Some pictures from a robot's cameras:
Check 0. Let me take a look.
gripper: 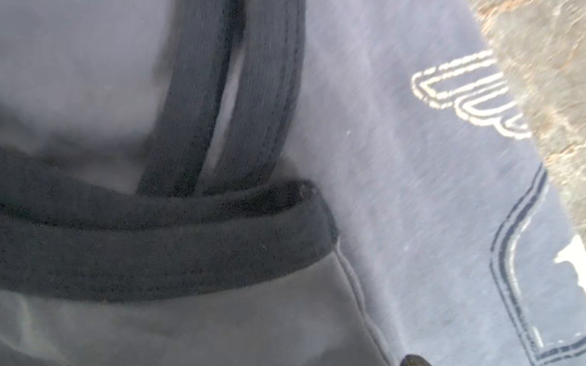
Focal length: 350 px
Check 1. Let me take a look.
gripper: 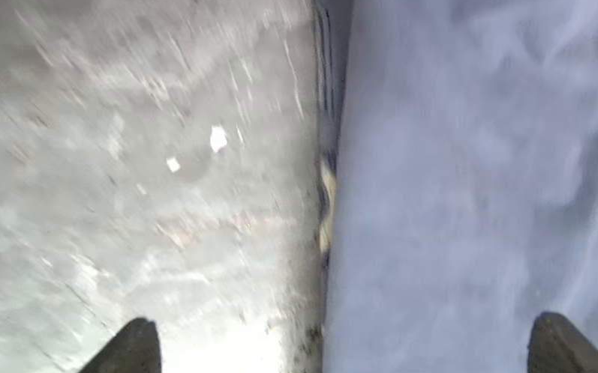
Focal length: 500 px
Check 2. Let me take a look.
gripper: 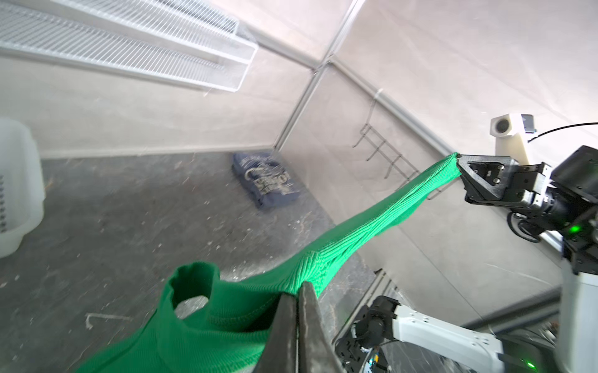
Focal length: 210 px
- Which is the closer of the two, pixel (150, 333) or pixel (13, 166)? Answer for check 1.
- Pixel (150, 333).
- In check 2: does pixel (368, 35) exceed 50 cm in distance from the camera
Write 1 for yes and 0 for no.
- 1
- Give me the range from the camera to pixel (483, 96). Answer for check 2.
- About 61.7 cm.
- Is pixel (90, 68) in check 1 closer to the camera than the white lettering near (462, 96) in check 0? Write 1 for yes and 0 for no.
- 0
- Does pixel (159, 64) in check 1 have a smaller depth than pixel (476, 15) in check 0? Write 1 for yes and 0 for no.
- 0
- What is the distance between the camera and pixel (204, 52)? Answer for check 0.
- About 9.5 cm.
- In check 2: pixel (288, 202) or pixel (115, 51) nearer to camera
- Pixel (115, 51).
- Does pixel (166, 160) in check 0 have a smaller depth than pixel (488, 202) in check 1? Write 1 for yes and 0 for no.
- 1
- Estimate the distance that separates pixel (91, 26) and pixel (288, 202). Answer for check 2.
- About 66.6 cm.
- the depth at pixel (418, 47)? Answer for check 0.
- About 11.7 cm.
